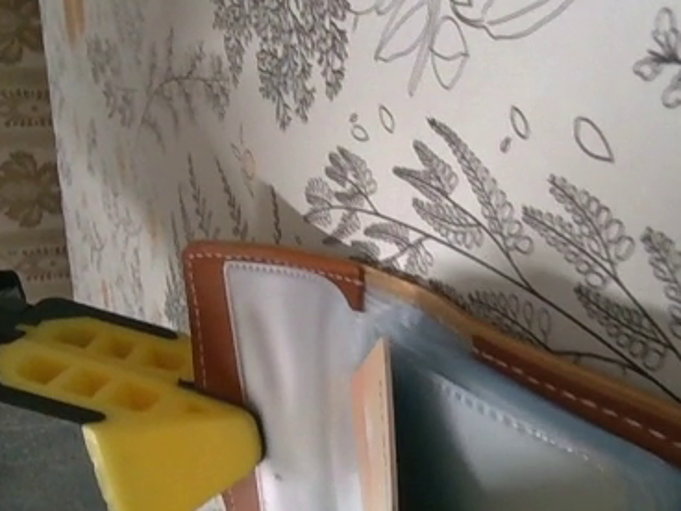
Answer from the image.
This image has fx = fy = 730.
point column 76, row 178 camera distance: 50.1 centimetres
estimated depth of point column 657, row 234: 7.6 centimetres
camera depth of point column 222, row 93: 20.1 centimetres
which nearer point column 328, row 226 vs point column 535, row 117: point column 535, row 117
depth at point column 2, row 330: 18.7 centimetres
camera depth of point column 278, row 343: 15.9 centimetres
